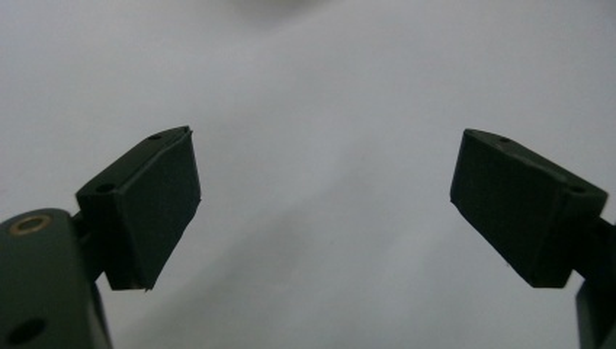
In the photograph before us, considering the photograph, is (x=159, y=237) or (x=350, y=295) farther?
(x=350, y=295)

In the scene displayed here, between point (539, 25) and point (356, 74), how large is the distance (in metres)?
0.169

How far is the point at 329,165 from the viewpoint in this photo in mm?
167

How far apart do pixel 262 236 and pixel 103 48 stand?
0.153 meters

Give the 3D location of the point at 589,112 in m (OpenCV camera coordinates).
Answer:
(0.186, -0.041, 0.207)

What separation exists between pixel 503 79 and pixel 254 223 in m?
0.192

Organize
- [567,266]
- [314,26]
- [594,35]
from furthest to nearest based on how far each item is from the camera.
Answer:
[594,35] → [314,26] → [567,266]

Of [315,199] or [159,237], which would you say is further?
[315,199]

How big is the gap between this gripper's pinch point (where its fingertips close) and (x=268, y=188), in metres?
0.056

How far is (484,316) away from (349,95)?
0.134 metres

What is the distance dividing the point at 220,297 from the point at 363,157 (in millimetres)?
99

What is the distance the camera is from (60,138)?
15.8cm

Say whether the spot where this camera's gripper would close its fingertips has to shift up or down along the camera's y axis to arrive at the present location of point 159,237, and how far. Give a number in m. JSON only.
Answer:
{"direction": "down", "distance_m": 0.020}

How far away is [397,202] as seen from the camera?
160 mm

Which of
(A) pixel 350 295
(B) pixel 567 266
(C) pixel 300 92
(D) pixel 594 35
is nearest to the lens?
(B) pixel 567 266

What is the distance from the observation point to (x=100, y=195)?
2.48 inches

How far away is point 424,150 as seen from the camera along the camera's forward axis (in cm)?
17.8

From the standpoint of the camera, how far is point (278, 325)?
0.128 metres

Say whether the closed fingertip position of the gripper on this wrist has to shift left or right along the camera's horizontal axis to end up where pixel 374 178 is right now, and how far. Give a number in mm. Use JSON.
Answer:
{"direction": "right", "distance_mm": 30}

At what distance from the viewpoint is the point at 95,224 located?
6.6 centimetres

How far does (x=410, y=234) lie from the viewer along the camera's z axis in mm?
153

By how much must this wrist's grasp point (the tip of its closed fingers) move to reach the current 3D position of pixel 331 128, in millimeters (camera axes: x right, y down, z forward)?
(9, -21, 71)

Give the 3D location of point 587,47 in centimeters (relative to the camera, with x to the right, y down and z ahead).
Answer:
(21.5, -9.8, 24.1)

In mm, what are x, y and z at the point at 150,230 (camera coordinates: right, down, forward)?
(-37, 13, 74)

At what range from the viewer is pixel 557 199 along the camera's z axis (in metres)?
0.066

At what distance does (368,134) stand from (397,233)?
58 millimetres

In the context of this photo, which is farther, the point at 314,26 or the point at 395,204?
the point at 314,26
